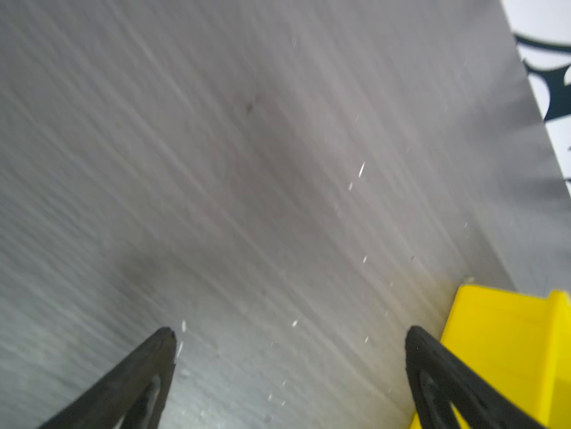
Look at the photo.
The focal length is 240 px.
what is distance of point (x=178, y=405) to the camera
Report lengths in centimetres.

around 12.1 cm

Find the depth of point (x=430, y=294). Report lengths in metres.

around 0.230 m

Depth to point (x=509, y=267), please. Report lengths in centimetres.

around 31.5 cm

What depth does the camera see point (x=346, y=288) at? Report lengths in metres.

around 0.180 m

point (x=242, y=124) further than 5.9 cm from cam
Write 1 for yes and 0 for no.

1

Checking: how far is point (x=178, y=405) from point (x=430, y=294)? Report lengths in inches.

around 8.7 in

